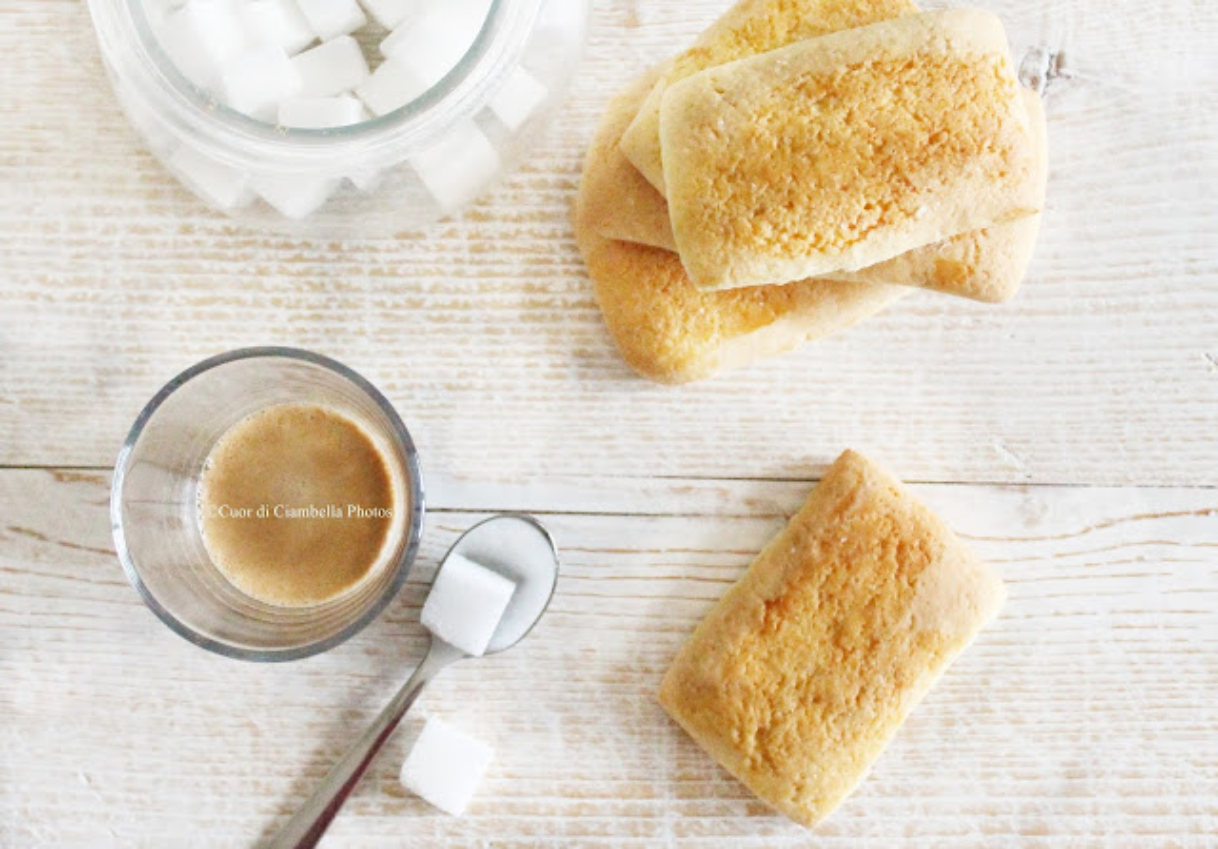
Using depth, how far is the white sugar cube seen at (467, 604) from the drinking glass seen at (176, 501)? Give it in cm.

6.4

how wide would u say the drinking glass seen at (176, 501) is
Give it in cm.

6.2

7.9 centimetres of clearance, enough for the glass of espresso seen at (267, 505)?

Yes

Estimate the white sugar cube seen at (467, 604)'s real width, not how big it looks in the image. Give it in cm.

1.7

